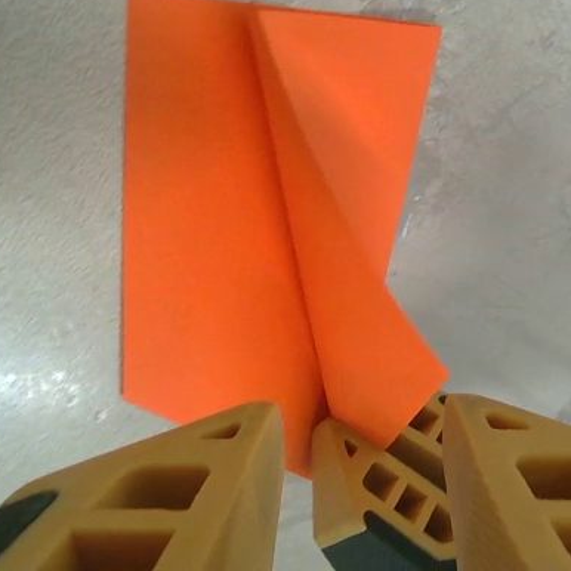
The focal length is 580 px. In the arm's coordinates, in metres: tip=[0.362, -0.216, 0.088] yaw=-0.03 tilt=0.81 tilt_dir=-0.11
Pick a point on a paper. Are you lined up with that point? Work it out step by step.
Paper: pixel (212, 230)
Spot straight below the gripper: (144, 257)
Error right in the picture ≈ 0.018 m
Error up in the picture ≈ 0.001 m
Picture right, in the arm's axes = (cos(yaw), sin(yaw)) = (cos(-0.03), sin(-0.03)) = (1.000, -0.030)
Picture up, in the arm's axes = (-sin(yaw), cos(yaw)) = (0.030, 1.000)
Move = error right × picture right + error up × picture up = 0.018 × (1.000, -0.030) + 0.001 × (0.030, 1.000) = (0.018, 0.000) m
New position = tip + move = (0.362, -0.216) + (0.018, 0.000) = (0.380, -0.216) m
Length of the move = √(0.018² + 0.000²) = 0.018 m
Lined up (within 0.02 m)? 0.018 < 0.02, so yes
